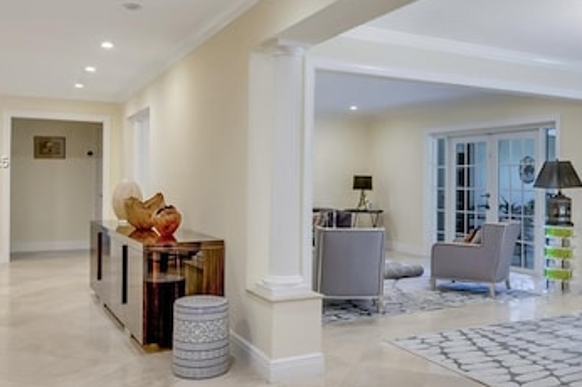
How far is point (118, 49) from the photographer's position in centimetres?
574

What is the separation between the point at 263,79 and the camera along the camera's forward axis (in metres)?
3.99

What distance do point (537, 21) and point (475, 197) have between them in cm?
464

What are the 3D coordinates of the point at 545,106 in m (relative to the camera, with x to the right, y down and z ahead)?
(3.22, -1.09, 7.33)

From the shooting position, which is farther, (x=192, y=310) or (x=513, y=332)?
(x=513, y=332)

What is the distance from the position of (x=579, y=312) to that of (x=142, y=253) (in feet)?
13.7

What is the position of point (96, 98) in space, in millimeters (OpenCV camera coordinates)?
(-2900, -1438, 9174)

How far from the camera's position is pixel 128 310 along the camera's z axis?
490 centimetres

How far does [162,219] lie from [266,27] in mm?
1802

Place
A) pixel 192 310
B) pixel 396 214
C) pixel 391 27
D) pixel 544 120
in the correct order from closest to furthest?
pixel 192 310
pixel 391 27
pixel 544 120
pixel 396 214

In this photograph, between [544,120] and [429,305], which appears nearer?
[429,305]

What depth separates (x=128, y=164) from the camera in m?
9.01

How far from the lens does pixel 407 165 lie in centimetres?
1013

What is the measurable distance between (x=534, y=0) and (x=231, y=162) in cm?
243

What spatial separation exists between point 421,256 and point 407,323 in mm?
4646

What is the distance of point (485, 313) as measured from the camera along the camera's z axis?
5.70 m

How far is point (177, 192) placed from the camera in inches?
232

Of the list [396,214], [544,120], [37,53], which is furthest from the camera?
[396,214]

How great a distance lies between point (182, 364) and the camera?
389 cm

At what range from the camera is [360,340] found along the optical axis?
475 centimetres

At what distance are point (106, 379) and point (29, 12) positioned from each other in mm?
2697

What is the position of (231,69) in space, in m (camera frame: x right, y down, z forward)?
(-0.43, -0.90, 4.37)

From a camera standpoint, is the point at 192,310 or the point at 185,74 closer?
the point at 192,310
